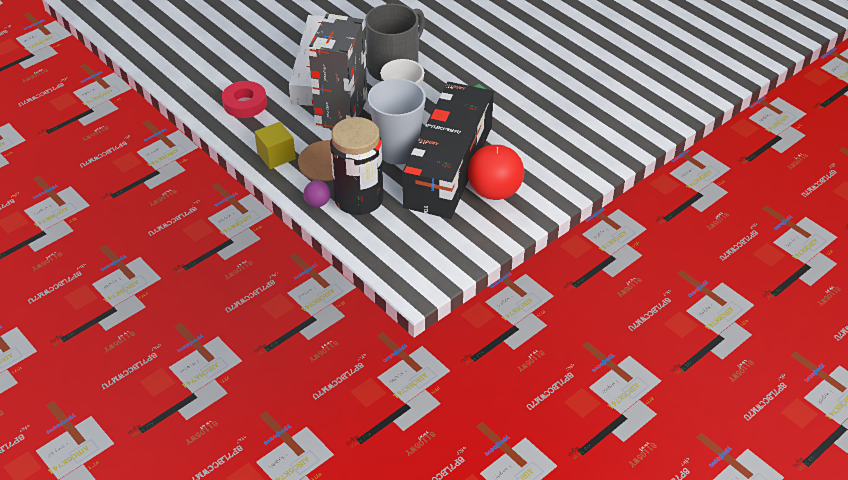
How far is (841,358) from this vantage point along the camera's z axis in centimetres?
265.1

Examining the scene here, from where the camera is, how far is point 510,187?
5.634ft

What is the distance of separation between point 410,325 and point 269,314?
3.896ft

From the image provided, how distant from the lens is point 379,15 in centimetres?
194.4

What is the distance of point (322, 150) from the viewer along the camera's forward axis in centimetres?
183.0

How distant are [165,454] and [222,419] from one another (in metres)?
0.141

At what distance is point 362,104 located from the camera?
74.68 inches

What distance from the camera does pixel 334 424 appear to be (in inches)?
99.57

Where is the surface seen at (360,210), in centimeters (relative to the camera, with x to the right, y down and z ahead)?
(-9.3, -4.3, 172.3)

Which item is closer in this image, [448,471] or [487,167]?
[487,167]

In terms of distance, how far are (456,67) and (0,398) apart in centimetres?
131.2

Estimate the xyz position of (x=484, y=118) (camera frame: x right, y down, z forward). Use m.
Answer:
(0.092, -0.185, 1.797)

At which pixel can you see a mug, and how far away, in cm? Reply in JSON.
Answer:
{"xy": [392, 44], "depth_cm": 189.3}

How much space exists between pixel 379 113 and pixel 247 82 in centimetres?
29.9

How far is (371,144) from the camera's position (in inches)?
64.81

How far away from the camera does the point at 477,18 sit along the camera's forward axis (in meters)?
2.072

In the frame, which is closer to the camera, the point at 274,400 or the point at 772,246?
the point at 274,400

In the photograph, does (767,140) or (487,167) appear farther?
(767,140)
